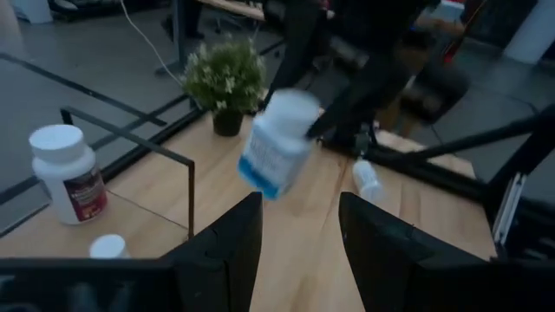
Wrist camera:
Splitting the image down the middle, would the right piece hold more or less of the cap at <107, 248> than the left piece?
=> less
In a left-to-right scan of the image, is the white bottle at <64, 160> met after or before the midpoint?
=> before
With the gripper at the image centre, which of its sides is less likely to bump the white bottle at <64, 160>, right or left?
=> right
